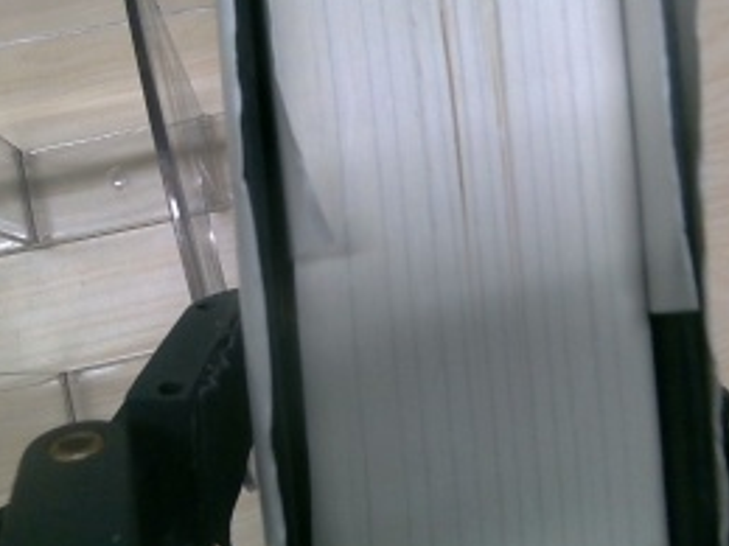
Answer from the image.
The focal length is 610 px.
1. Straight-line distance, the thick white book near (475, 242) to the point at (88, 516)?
4.8 centimeters.
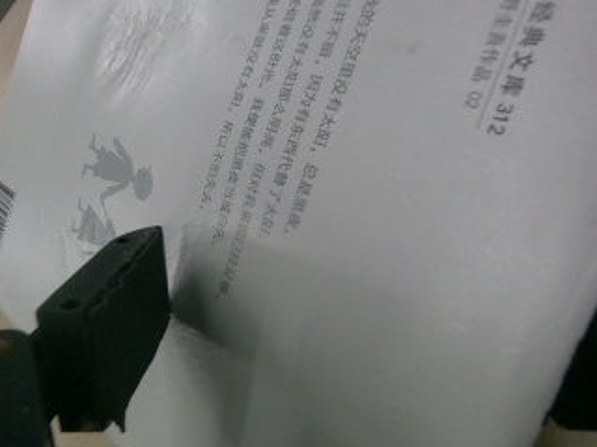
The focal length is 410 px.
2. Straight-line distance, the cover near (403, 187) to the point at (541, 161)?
2.0 centimeters.
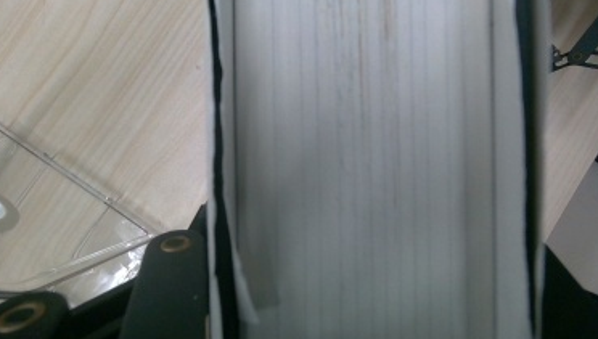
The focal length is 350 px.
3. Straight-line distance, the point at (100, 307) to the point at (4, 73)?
27.3 centimeters.
